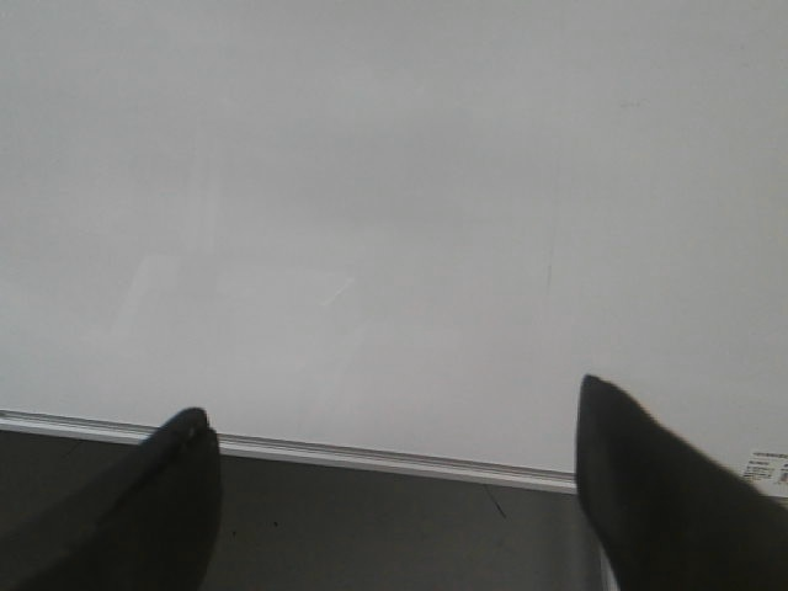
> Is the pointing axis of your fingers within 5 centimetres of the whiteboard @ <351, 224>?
yes
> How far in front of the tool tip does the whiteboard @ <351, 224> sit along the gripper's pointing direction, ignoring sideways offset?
22.2 centimetres
